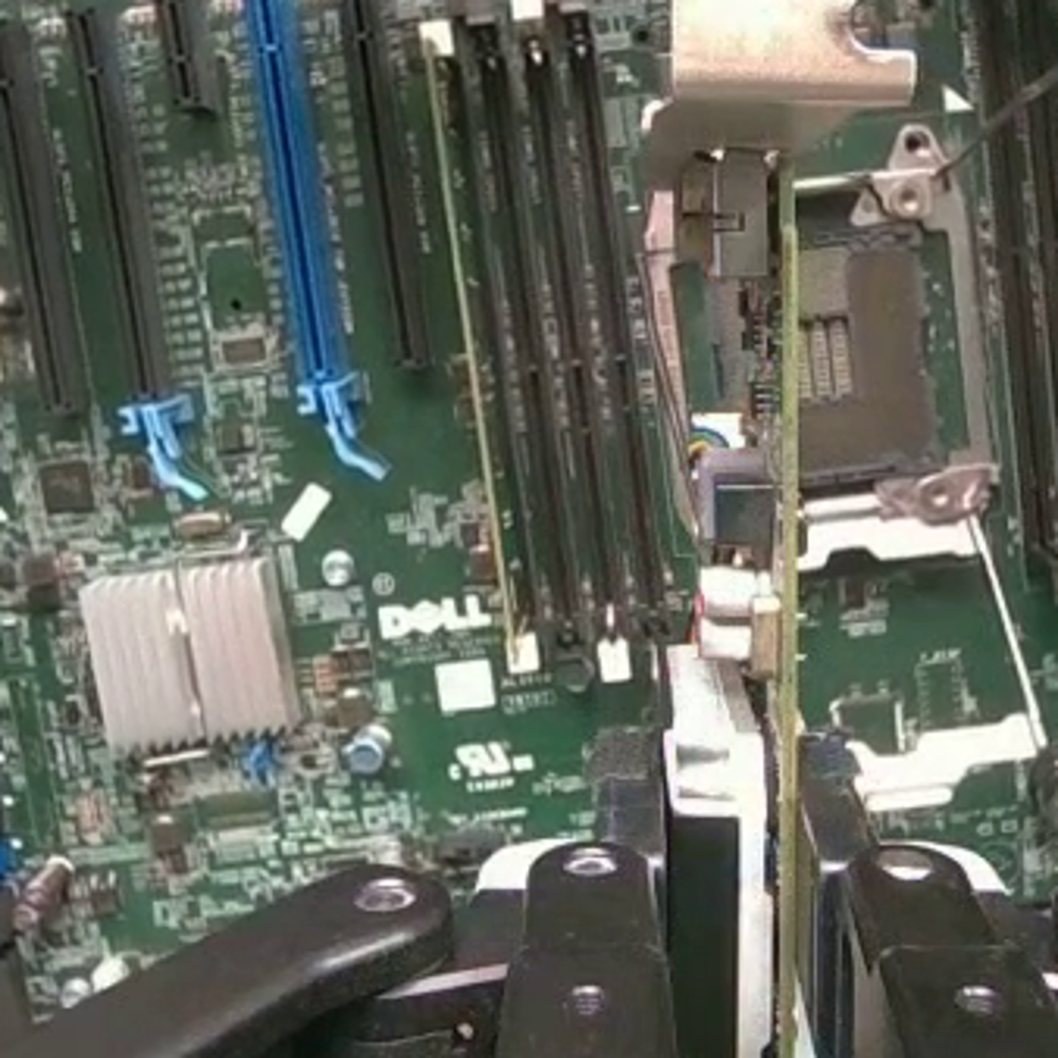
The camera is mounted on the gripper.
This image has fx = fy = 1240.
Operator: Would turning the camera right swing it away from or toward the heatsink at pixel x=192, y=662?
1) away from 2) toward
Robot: 1
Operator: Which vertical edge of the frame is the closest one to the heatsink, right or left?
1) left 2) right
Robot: 1
